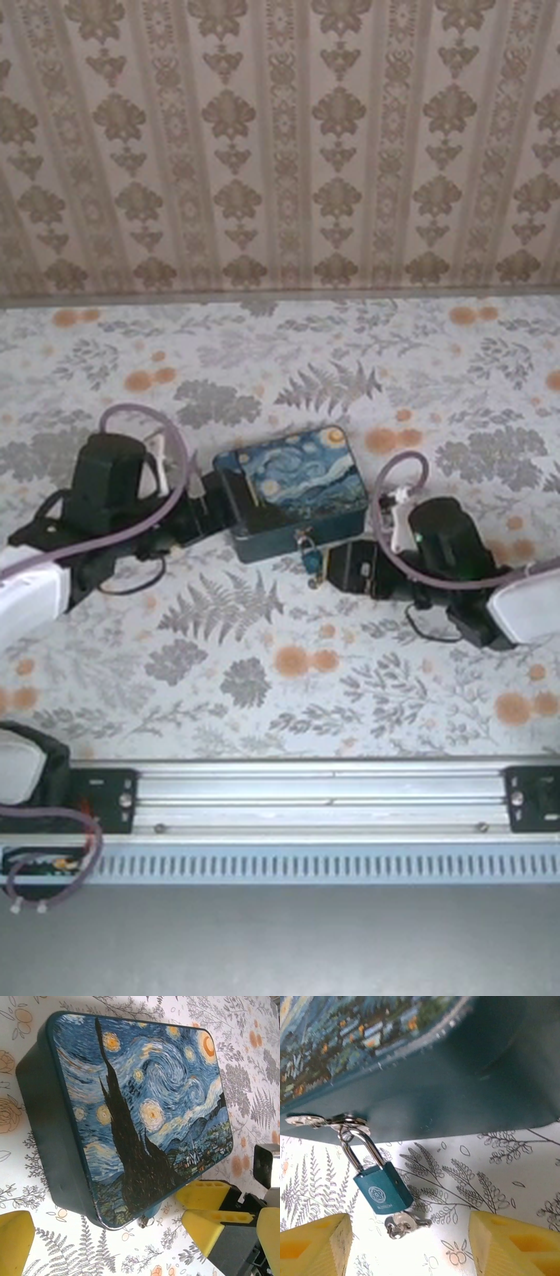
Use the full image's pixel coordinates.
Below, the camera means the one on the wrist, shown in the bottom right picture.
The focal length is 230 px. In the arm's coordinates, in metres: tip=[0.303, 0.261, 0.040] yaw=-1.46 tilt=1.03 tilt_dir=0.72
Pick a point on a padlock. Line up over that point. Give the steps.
Padlock: at (384, 1191)
Going straight down, the gripper lands at: (448, 1221)
Offset right in the image ≈ -0.020 m
Offset up in the image ≈ 0.014 m
Image right, in the arm's axes = (cos(yaw), sin(yaw)) = (cos(-1.46), sin(-1.46)) = (0.111, -0.994)
Image up, in the arm's axes = (-sin(yaw), cos(yaw)) = (0.994, 0.111)
Move = offset right · image right + offset up · image up = -0.020 · (0.111, -0.994) + 0.014 · (0.994, 0.111) = (0.012, 0.021) m
Target = tip + move = (0.303, 0.261) + (0.012, 0.021) = (0.315, 0.282) m
Length of the move = √(0.012² + 0.021²) = 0.024 m
Lined up to begin with (within 0.02 m)? 0.024 ≥ 0.02, so no
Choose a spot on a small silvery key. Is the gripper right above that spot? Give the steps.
Small silvery key: at (403, 1222)
Going straight down, the gripper lands at: (448, 1221)
Offset right in the image ≈ -0.025 m
Offset up in the image ≈ 0.000 m
Image right, in the arm's axes = (cos(yaw), sin(yaw)) = (cos(-1.46), sin(-1.46)) = (0.111, -0.994)
Image up, in the arm's axes = (-sin(yaw), cos(yaw)) = (0.994, 0.111)
Move = offset right · image right + offset up · image up = -0.025 · (0.111, -0.994) + 0.000 · (0.994, 0.111) = (-0.003, 0.025) m
Target = tip + move = (0.303, 0.261) + (-0.003, 0.025) = (0.300, 0.286) m
Length of the move = √((-0.003)² + 0.025²) = 0.025 m
Lined up (within 0.02 m)? 0.025 ≥ 0.02, so no
